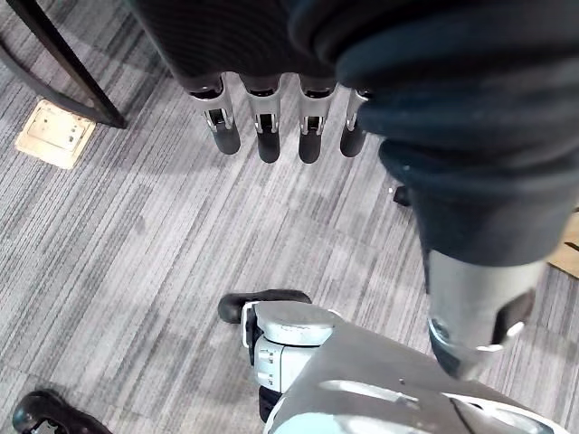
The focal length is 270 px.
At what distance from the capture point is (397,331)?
62.6 centimetres

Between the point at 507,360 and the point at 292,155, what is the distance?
2.337ft

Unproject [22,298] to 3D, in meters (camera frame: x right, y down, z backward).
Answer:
(-0.504, 0.137, -0.499)

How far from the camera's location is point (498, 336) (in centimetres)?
7.5

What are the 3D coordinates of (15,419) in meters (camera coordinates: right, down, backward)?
(-0.484, 0.337, -0.455)

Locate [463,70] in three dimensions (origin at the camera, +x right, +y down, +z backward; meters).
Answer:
(0.027, -0.025, -0.045)

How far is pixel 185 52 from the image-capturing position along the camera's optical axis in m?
0.09

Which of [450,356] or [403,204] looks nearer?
[450,356]

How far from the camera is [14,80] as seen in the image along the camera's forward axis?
1.737ft

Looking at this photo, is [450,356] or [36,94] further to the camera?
[36,94]

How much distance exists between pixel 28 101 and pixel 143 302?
0.46 m

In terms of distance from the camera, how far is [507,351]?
66.5cm

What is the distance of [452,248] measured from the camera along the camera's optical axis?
6.4 cm

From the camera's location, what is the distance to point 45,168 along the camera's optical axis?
0.53m

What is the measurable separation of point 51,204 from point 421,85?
690 millimetres

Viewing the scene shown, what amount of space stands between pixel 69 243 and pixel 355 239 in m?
0.58

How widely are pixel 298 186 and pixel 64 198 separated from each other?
1.531 ft

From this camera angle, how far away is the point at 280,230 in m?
0.60

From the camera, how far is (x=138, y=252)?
54.7 cm

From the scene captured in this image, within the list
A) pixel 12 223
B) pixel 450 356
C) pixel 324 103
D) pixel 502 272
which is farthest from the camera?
pixel 12 223

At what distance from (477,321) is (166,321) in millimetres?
581

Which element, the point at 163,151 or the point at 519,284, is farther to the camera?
the point at 163,151

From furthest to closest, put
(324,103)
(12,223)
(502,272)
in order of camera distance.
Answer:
1. (12,223)
2. (324,103)
3. (502,272)
